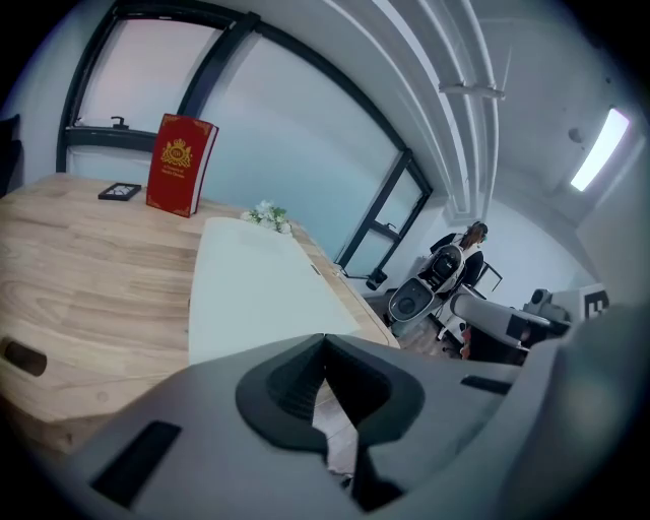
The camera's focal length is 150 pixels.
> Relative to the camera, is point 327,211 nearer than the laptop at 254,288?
Nope
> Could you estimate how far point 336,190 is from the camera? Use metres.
1.257 m
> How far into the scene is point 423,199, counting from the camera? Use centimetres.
191.5 cm
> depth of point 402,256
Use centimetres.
218.9 cm
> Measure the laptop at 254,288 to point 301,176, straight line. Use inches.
42.1 in
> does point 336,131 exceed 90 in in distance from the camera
Nope
